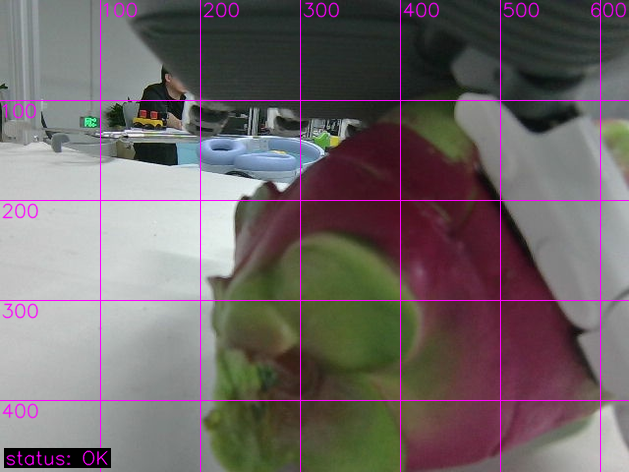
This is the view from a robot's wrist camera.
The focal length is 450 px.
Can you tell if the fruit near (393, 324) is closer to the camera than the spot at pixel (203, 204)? yes
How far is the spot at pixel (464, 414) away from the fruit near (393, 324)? 0.9 inches
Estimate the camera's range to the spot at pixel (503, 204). 3.5 inches
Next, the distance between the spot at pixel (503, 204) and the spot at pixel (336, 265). 1.4 inches
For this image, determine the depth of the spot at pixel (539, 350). 3.6 inches
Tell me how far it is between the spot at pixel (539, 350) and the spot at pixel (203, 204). 15.4 inches
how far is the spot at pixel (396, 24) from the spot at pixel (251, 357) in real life 2.7 inches
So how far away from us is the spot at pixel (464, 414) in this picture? 3.5 inches
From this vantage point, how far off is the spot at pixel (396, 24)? 3.0 inches
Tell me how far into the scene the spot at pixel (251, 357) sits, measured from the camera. 3.7 inches
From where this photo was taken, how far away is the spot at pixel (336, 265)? 3.5 inches
